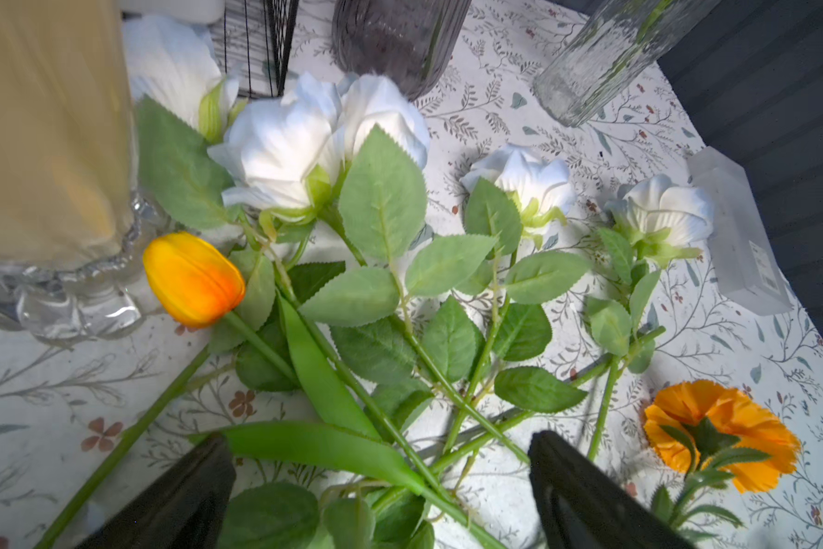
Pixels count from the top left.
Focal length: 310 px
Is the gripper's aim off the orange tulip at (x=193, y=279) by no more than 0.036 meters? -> No.
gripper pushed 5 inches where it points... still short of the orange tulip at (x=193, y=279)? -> No.
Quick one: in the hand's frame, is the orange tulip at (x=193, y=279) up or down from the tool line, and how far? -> 0.022 meters up.
